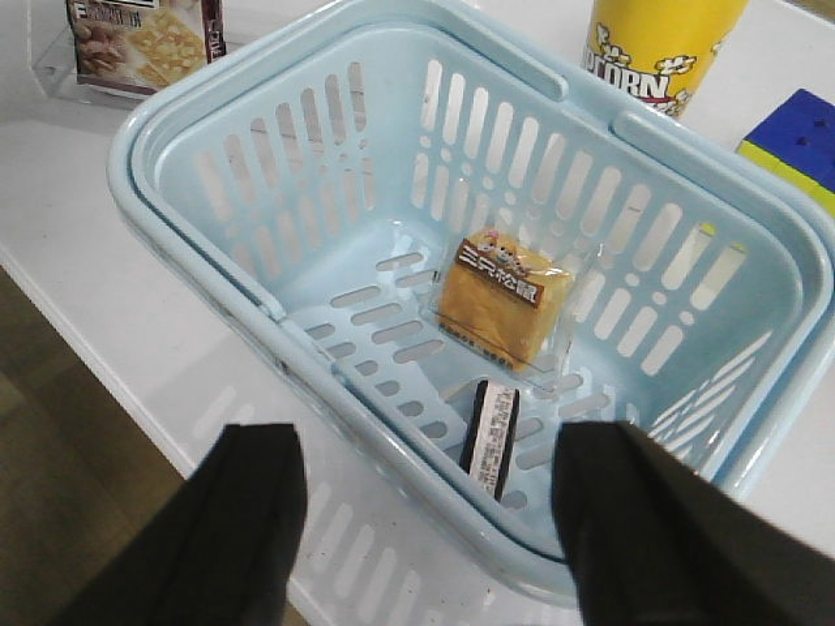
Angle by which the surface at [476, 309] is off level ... 69 degrees
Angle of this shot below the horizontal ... 58 degrees
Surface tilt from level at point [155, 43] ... 74 degrees
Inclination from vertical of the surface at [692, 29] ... 4 degrees
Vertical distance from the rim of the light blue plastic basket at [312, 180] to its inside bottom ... 181 mm
